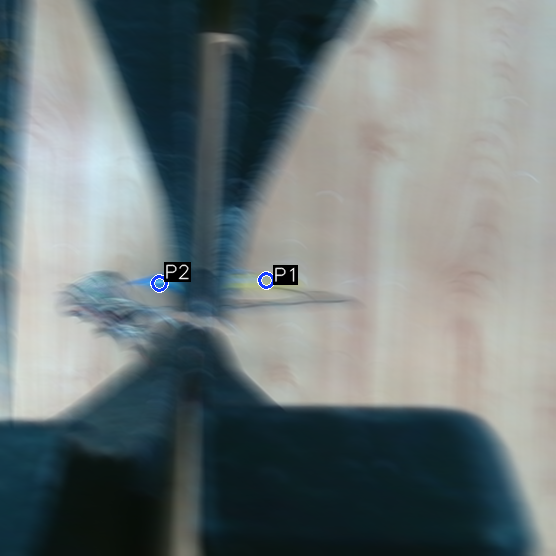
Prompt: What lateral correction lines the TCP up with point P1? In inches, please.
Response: 1.9 inches to the right

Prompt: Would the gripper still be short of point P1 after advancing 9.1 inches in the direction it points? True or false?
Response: false

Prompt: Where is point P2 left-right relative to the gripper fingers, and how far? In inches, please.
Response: 1.4 inches to the left

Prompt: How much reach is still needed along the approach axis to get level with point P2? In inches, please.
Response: ~5.9 inches

